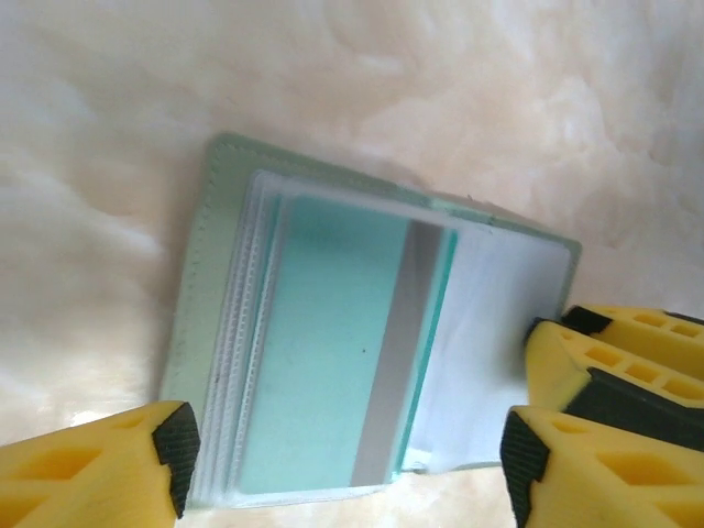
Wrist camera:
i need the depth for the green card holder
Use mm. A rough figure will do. 139
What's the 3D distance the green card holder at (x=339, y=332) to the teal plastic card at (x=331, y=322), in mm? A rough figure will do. 5
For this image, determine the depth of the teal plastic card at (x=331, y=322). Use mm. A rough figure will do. 137
